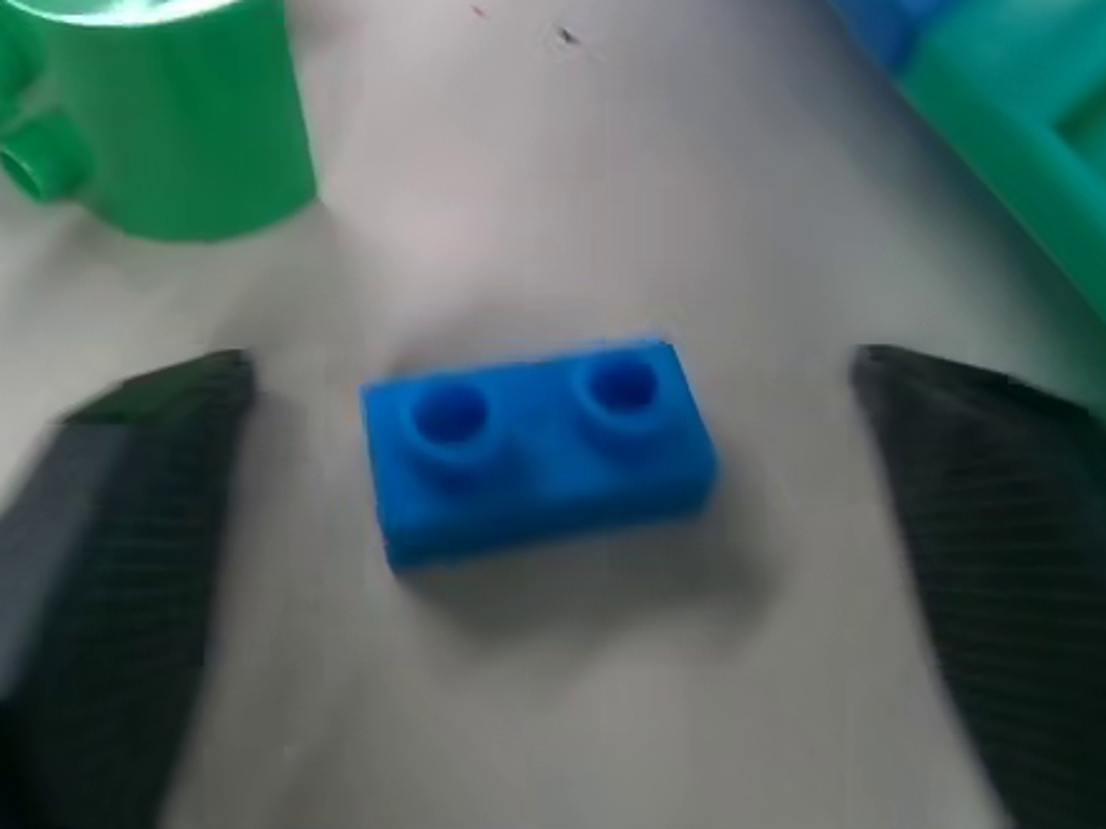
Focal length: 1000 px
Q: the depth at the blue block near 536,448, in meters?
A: 0.091 m.
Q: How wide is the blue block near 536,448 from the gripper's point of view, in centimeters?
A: 1.7 cm.
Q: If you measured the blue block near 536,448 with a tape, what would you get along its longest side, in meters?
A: 0.031 m.
